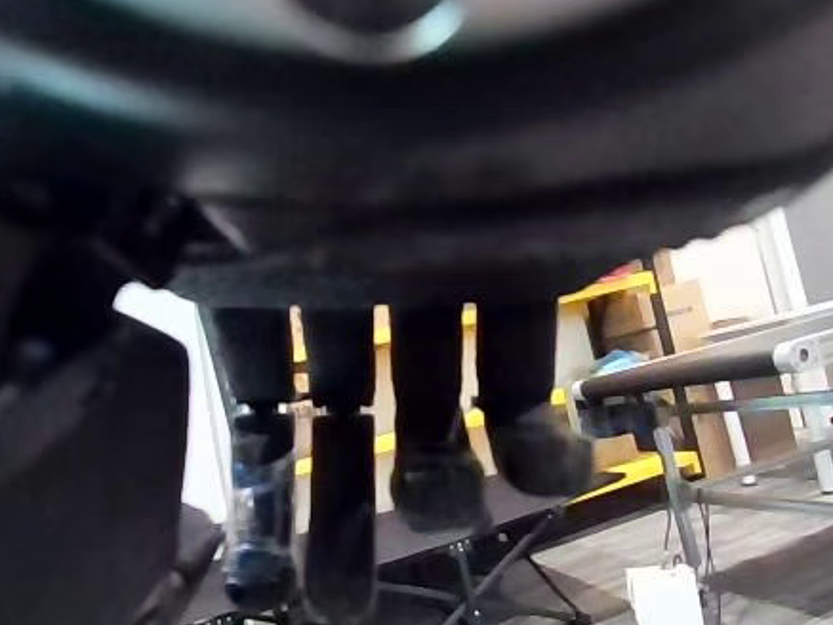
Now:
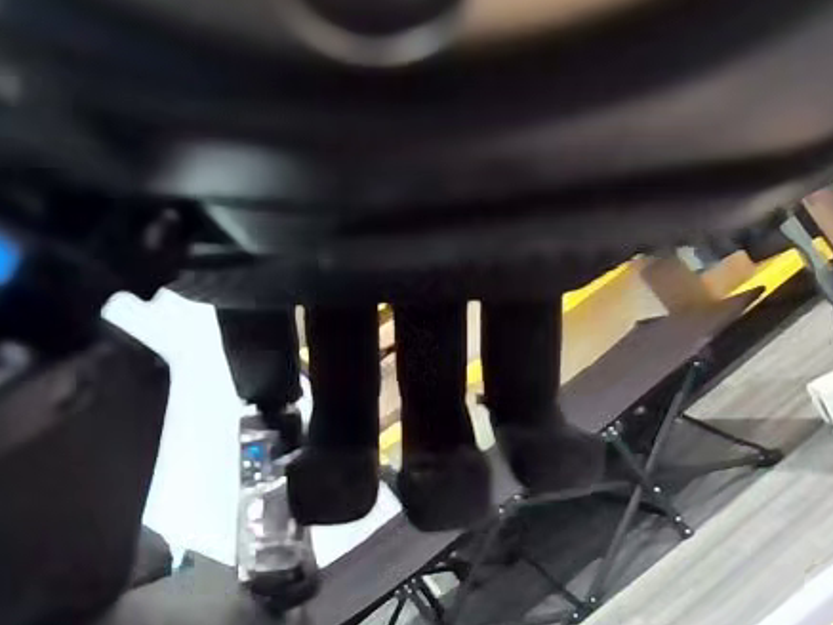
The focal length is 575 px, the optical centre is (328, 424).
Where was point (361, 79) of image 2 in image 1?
on the gripper
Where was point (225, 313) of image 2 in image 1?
on the gripper
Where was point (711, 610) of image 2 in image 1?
out of view
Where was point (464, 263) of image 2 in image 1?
on the gripper
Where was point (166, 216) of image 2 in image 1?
on the gripper
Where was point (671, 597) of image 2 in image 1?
out of view
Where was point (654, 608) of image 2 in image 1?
out of view
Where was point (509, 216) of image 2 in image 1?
on the gripper
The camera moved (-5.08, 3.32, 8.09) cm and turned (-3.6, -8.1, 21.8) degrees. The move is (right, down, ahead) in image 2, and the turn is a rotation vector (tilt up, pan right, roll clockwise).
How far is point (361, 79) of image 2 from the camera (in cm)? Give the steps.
Same point in image 1: it moves with the camera, so can't triangulate
Estimated depth: about 4.5 cm
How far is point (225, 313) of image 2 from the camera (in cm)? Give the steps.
Same point in image 1: it moves with the camera, so can't triangulate
Estimated depth: about 10.9 cm
